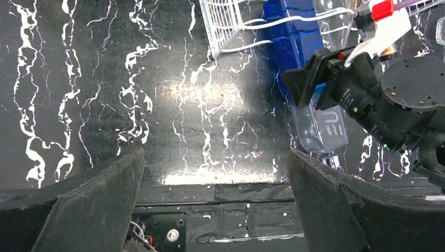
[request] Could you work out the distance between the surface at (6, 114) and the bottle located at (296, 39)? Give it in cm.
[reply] 45.3
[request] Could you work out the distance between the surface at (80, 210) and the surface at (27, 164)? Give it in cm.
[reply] 36.2
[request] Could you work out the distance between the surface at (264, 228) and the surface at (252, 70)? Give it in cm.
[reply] 29.4
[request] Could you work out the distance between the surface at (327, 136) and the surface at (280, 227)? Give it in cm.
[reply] 19.2
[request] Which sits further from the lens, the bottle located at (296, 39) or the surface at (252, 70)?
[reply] surface at (252, 70)
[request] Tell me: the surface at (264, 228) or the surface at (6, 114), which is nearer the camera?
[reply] surface at (6, 114)
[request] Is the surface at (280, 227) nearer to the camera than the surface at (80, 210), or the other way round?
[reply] surface at (80, 210)
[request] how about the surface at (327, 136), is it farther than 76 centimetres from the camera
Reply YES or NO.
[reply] NO
